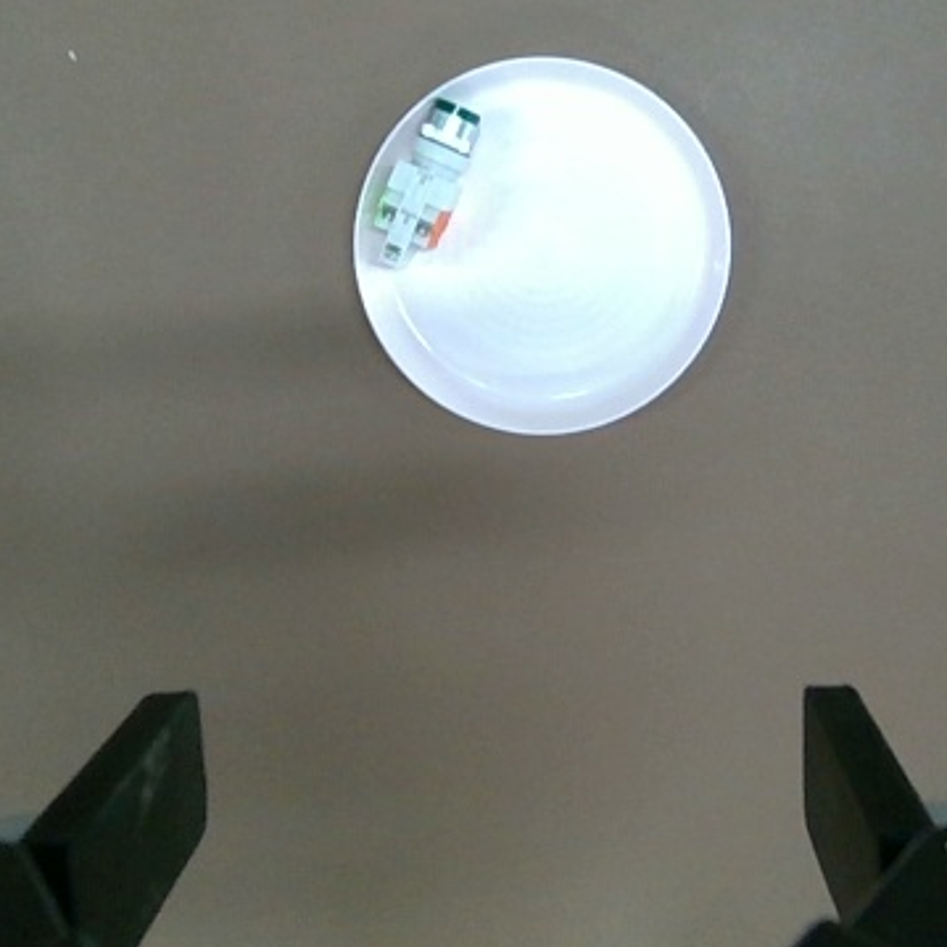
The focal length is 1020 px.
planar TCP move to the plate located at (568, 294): right 1 centimetre, up 4 centimetres
